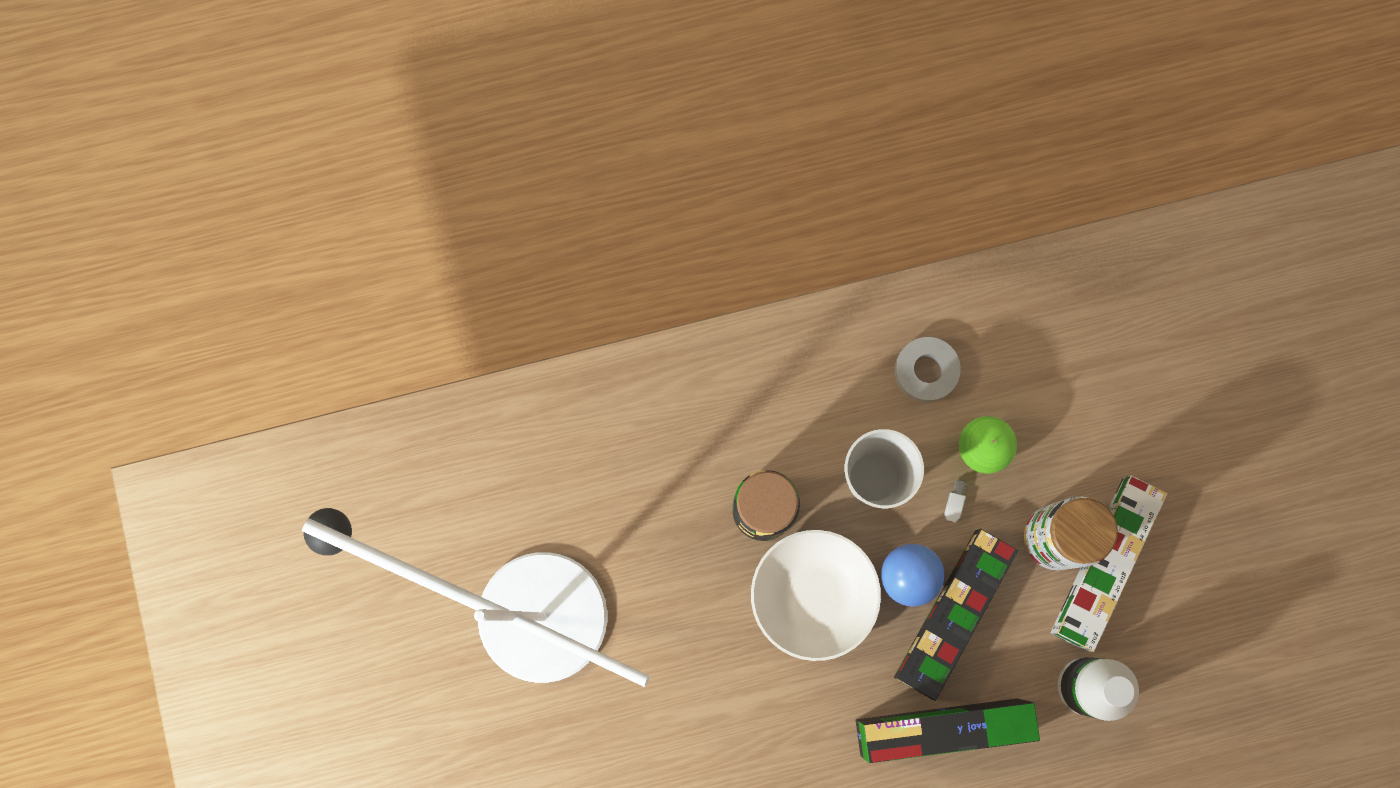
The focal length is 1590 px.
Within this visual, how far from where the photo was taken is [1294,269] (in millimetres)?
1779

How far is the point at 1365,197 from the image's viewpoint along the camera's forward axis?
179.1 centimetres

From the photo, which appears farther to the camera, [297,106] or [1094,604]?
[297,106]

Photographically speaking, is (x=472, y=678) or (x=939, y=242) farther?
(x=939, y=242)

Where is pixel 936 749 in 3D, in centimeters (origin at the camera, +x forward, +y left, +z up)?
(161.8, -24.1, -36.2)

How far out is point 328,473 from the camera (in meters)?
1.75

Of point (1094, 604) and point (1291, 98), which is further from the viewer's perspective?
point (1291, 98)

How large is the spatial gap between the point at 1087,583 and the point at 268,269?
1.42 metres

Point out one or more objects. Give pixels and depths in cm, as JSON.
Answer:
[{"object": "box", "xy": [956, 614], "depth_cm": 169.0}]

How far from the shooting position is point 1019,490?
1744 millimetres

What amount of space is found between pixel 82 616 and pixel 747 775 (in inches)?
48.77

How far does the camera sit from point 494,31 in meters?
2.57

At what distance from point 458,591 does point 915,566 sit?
0.52 meters

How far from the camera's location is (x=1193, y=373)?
176.3 centimetres

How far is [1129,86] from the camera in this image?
2552mm

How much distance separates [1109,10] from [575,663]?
1.49 metres

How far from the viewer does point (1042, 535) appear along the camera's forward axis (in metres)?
1.64

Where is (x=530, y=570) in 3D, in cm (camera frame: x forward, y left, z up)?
(171.9, 18.3, -19.1)
